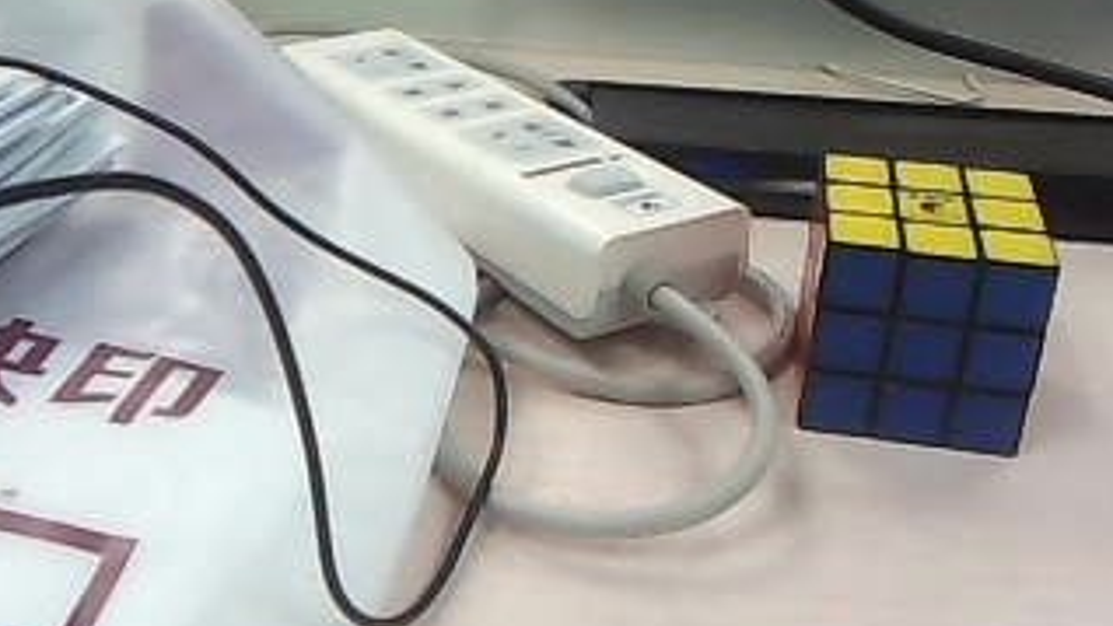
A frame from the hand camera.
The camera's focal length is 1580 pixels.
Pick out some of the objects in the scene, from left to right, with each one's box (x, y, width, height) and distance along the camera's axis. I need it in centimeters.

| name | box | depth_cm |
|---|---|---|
| white power strip | [287, 28, 462, 311] | 44.3 |
| rubik's cube | [798, 154, 259, 301] | 40.6 |

